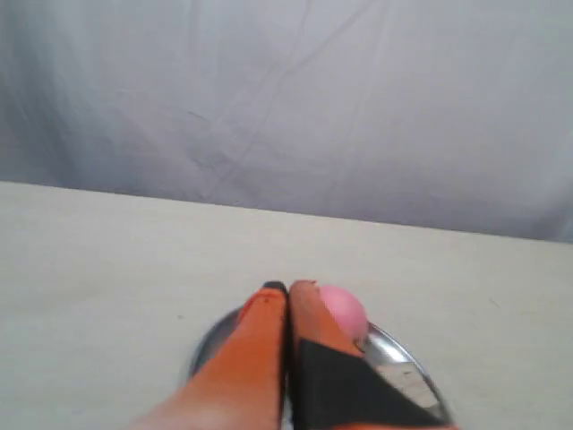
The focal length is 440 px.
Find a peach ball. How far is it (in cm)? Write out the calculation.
Location: (345, 309)
Endpoints: (330, 285), (365, 336)
Size in pixels = sqrt((365 - 330)**2 + (336 - 285)**2) = 62 px
True size ~ 6.4 cm
Depth = focal length * true size / size in pixels = 440 * 6.4 / 62 = 45.4 cm
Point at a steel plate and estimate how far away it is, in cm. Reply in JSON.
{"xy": [406, 364], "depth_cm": 44.9}
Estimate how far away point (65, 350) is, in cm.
42.4
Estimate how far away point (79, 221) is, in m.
0.596
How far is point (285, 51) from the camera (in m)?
0.764
